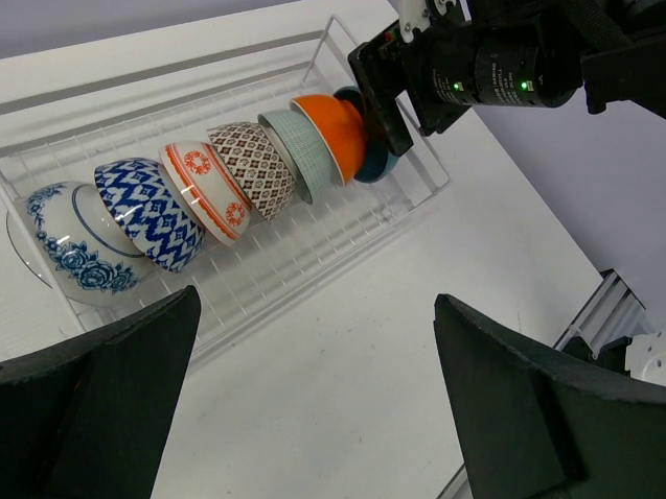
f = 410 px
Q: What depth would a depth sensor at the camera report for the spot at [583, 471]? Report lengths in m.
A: Maybe 0.062 m.
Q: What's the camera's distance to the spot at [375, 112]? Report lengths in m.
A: Approximately 0.353 m.
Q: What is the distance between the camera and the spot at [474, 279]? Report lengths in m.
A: It's about 0.616 m away.
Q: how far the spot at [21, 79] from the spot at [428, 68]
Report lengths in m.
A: Best guess: 0.455 m.
